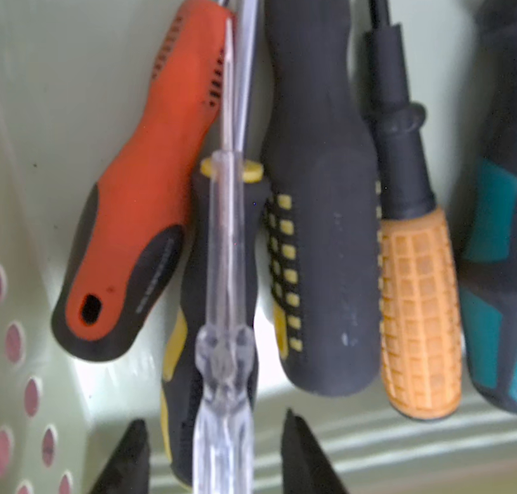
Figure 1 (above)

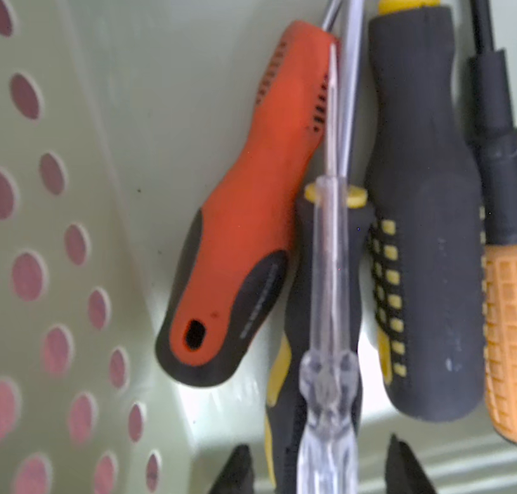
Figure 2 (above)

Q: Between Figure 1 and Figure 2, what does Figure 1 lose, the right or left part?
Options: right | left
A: left
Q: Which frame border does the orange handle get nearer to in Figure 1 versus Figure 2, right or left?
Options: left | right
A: left
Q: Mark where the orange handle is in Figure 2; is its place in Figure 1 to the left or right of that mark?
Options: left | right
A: left
